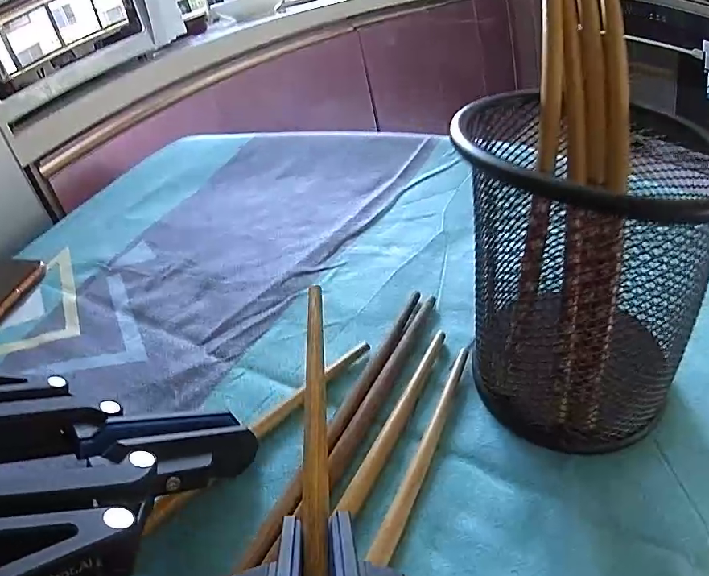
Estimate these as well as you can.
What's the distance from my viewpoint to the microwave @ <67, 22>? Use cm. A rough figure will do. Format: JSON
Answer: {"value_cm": 65}
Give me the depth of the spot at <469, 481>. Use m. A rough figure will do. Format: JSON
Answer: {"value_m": 0.15}
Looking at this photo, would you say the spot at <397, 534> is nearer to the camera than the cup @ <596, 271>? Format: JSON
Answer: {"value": false}
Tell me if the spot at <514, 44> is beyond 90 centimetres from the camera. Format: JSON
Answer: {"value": true}
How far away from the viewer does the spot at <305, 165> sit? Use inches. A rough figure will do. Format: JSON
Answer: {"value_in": 14}
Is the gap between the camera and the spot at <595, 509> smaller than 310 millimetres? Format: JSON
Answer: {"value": true}
